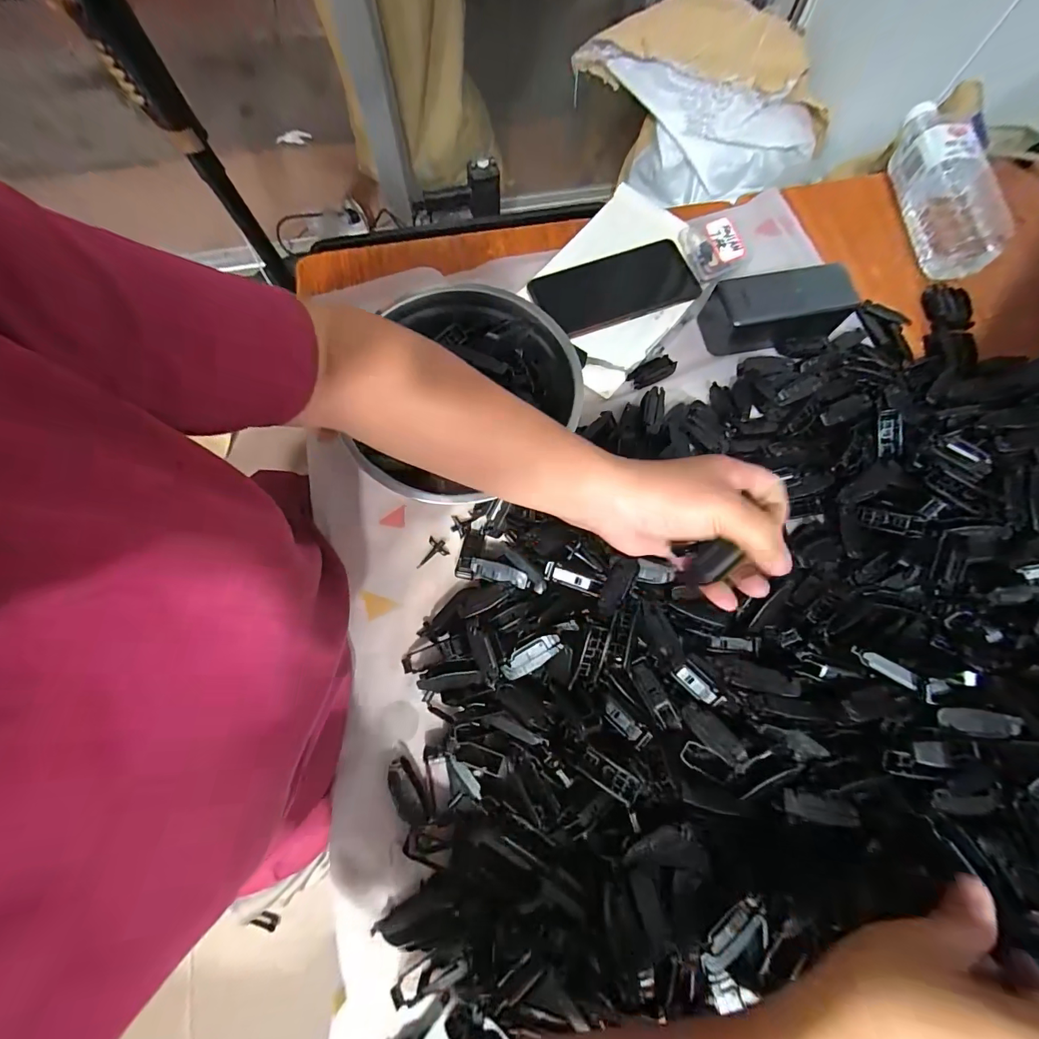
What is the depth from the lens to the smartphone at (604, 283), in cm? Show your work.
Edges: (542, 310), (689, 267)
Real span across the view: about 16.0 cm
Span in pixels = sqrt((689 - 542)^2 + (310 - 267)^2) = 153 px
Focal length: about 440 px
Depth = focal length * real span / span in pixels = 440 * 16.0 / 153 = 46.0 cm
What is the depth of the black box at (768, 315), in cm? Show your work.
Edges: (697, 322), (859, 297)
Real span across the view: about 15.9 cm
Span in pixels = sqrt((859 - 697)^2 + (322 - 297)^2) = 164 px
Depth = focal length * real span / span in pixels = 440 * 15.9 / 164 = 42.7 cm
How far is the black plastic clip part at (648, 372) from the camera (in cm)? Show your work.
Edges: (630, 385), (675, 361)
Real span across the view: about 5.0 cm
Span in pixels = sqrt((675 - 630)^2 + (385 - 361)^2) = 51 px
Depth = focal length * real span / span in pixels = 440 * 5.0 / 51 = 43.1 cm
